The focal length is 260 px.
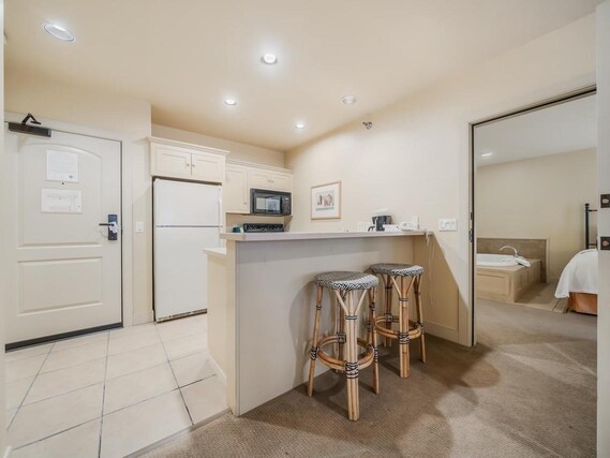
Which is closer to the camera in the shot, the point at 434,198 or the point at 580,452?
the point at 580,452

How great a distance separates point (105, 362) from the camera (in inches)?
81.2

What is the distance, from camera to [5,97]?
2.33 metres

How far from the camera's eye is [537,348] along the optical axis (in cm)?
221

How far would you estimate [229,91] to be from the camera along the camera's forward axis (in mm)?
2692

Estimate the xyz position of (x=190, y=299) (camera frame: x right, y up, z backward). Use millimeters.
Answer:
(-1386, -857, -3118)

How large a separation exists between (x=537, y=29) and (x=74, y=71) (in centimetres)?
379

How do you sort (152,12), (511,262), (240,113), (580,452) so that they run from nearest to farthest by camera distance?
(580,452) < (152,12) < (240,113) < (511,262)

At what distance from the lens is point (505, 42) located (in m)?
1.96

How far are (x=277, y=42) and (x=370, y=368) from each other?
260 cm

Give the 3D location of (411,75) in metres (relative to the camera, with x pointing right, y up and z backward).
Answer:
(1.00, 1.44, -2.40)

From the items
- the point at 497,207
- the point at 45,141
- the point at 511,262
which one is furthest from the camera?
the point at 497,207

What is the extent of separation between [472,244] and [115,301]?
143 inches

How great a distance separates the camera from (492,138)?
13.6ft

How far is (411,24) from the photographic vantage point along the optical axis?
1796 millimetres

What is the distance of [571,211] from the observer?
4.66 m

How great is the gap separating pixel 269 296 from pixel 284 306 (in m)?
0.13

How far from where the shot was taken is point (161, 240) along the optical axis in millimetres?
2948

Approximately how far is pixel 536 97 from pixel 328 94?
1.78 meters

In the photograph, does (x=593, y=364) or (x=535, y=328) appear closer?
(x=593, y=364)

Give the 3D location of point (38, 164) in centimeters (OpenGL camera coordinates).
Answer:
(-247, 59, -241)

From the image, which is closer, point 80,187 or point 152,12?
point 152,12

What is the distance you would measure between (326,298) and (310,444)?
0.81 m
